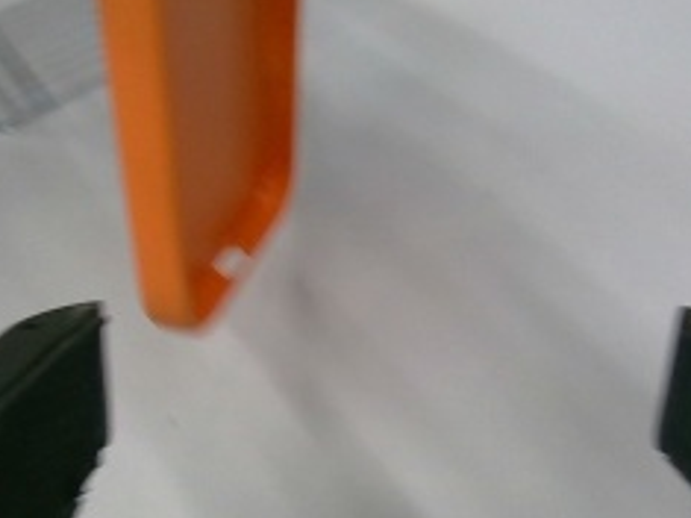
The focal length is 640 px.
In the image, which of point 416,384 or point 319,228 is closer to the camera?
point 416,384

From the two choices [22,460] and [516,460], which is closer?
[22,460]

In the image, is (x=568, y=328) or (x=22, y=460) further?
(x=568, y=328)

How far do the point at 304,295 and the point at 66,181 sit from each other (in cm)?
11.3

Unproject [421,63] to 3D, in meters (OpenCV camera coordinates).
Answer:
(0.031, -0.081, 0.269)

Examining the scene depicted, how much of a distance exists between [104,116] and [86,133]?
1.2cm

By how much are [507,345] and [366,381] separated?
4.2 centimetres

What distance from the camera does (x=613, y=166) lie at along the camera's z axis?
0.225 meters

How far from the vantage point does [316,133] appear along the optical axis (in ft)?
0.815

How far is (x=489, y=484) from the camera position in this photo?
0.162 metres

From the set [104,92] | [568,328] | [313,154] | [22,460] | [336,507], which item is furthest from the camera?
[104,92]

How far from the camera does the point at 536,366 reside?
181 millimetres

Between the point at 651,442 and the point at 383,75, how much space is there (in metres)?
0.171

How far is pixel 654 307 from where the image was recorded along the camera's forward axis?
0.190m

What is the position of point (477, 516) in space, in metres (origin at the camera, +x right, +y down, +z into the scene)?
(0.033, 0.064, 0.158)

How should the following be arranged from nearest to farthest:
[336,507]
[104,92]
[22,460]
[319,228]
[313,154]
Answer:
[22,460], [336,507], [319,228], [313,154], [104,92]

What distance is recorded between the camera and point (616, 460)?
0.536 ft

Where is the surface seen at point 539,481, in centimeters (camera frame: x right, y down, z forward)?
(4.9, 5.6, 16.2)

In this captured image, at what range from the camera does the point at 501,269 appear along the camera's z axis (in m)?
0.202

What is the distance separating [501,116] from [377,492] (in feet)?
0.491

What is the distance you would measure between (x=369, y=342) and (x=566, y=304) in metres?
0.060

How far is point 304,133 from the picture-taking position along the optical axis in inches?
9.80

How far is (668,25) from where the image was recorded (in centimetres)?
27.1
